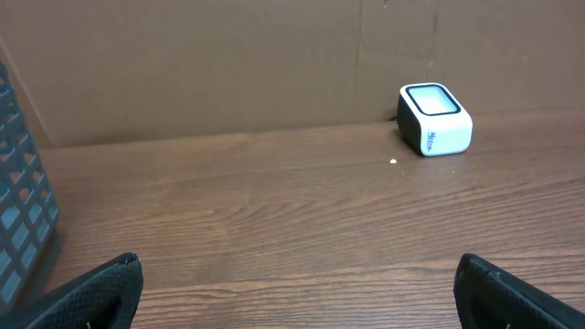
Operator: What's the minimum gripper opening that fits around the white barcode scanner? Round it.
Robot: 0.12 m
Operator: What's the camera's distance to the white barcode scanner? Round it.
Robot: 0.47 m
